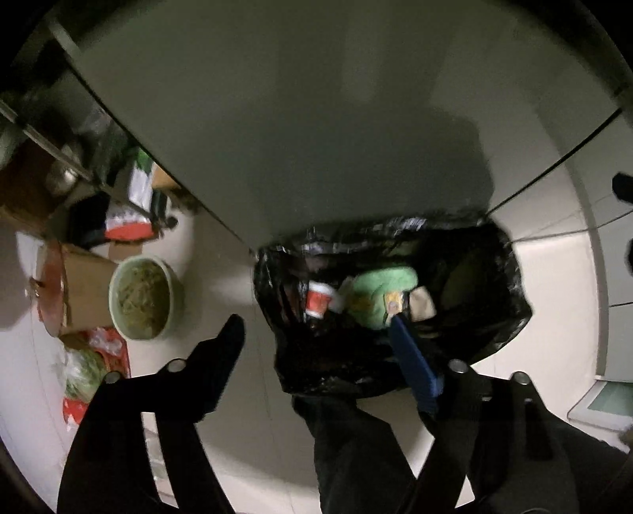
* **pixel (181,121) distance from viewpoint:** 106 mm
* **farther from lens, pixel (428,140) or pixel (311,287):** pixel (311,287)
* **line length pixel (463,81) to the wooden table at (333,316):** no wooden table in view
* **green wrapper position in the image:** (381,293)
* **red-and-white can in view:** yep
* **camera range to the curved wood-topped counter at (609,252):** no curved wood-topped counter in this image
* **beige scrap position in the image:** (423,305)
